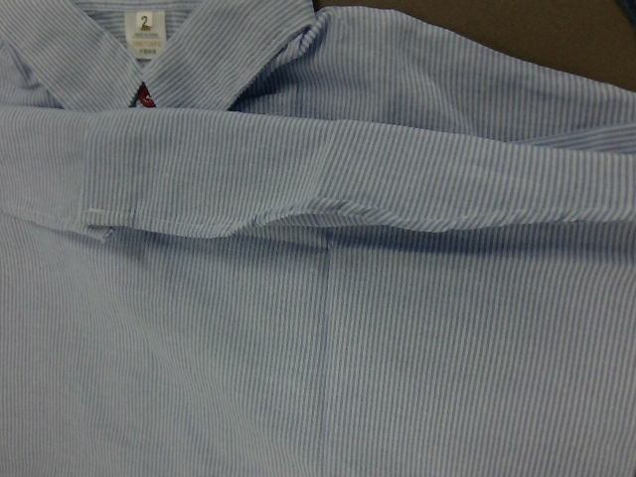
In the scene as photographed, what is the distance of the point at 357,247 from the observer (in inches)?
9.33

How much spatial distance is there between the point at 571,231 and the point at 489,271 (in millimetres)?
41

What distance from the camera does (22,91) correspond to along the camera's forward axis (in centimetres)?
27.5

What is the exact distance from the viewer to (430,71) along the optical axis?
0.223 metres

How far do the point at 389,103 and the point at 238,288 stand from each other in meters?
0.128

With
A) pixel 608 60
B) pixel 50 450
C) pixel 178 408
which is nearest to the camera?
pixel 608 60

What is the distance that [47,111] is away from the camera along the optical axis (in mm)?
268

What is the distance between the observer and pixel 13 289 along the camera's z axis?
0.964 ft

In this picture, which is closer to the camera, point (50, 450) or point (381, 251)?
point (381, 251)

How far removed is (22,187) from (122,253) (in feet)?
0.259

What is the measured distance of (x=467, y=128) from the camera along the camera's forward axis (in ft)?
0.734

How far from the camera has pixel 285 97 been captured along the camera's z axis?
0.242m

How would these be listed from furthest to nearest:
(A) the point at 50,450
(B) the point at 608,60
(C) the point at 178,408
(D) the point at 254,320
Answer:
(A) the point at 50,450 → (C) the point at 178,408 → (D) the point at 254,320 → (B) the point at 608,60

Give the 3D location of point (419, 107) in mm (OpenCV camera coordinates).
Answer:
(50, -64, 227)

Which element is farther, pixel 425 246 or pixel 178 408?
pixel 178 408

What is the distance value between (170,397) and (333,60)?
0.215 meters

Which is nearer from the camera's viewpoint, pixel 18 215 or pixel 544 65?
pixel 544 65

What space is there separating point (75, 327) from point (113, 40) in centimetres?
17.4

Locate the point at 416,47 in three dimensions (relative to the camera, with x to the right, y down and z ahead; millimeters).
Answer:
(47, -92, 222)

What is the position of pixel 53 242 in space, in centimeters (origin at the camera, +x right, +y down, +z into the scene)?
(-16.4, 0.4, 28.3)

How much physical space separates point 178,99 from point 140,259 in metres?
0.094

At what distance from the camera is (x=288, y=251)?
24.7cm

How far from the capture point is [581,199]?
0.189 metres
